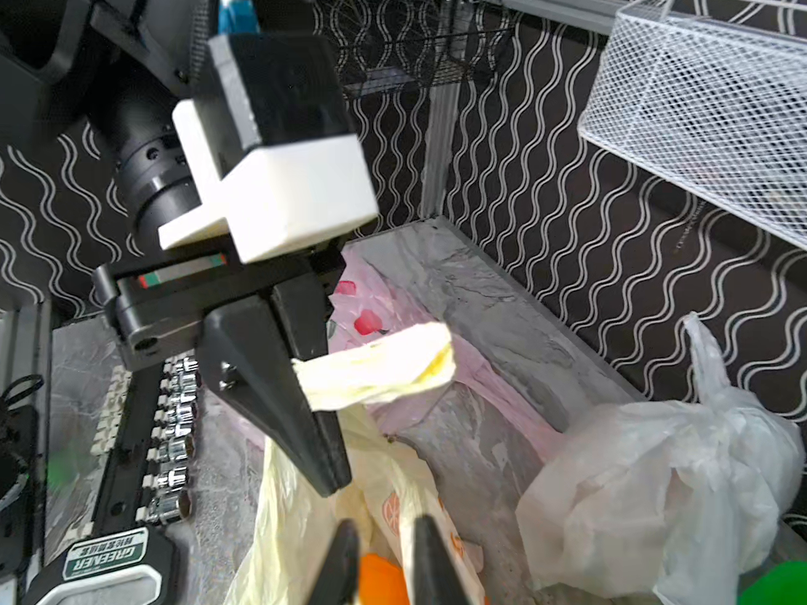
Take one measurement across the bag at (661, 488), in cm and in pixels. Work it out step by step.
Physical size ≈ 26.2 cm
Edges: (613, 596), (721, 355)
Size in pixels = sqrt((721 - 613)^2 + (596 - 355)^2) = 264 px
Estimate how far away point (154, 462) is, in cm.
47.7
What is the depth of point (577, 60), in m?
0.571
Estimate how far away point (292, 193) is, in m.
0.095
